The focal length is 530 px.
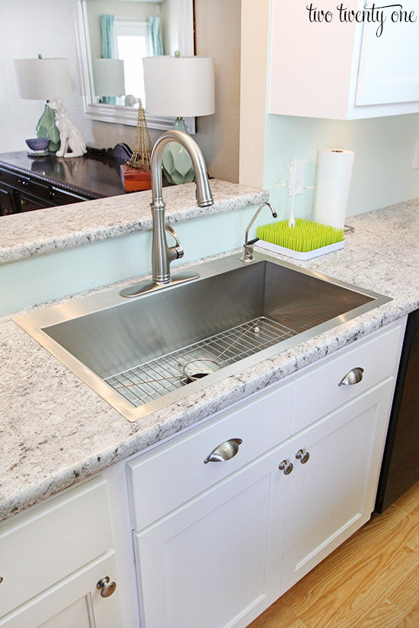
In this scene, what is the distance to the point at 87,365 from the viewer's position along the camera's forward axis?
128 cm

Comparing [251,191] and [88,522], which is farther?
[251,191]

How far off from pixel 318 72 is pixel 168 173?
0.87 meters

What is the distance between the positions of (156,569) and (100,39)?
3104mm

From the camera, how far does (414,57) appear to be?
61.2 inches

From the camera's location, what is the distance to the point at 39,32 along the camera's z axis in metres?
3.72

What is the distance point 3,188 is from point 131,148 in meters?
0.99

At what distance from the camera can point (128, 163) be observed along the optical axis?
2.43 meters

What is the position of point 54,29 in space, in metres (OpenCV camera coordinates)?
(-1.08, -1.98, 3.66)

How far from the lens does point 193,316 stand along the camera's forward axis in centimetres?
150

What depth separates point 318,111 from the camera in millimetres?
1490

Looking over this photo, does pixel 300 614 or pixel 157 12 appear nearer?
pixel 300 614

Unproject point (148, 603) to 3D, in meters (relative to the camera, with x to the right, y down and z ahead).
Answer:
(-0.12, 0.56, 1.02)

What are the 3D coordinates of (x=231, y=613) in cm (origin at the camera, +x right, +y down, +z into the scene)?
(5, 72, 125)

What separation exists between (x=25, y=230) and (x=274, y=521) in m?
0.96

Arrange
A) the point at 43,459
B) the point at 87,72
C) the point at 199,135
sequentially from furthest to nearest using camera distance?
the point at 87,72
the point at 199,135
the point at 43,459

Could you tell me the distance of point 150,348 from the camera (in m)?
1.41

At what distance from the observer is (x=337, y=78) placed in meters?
1.41

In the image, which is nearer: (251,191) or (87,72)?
(251,191)

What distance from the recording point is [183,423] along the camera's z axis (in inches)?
36.4

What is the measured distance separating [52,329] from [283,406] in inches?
21.9

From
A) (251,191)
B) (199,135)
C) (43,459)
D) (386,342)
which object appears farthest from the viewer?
(199,135)

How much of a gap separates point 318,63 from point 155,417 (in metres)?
1.09
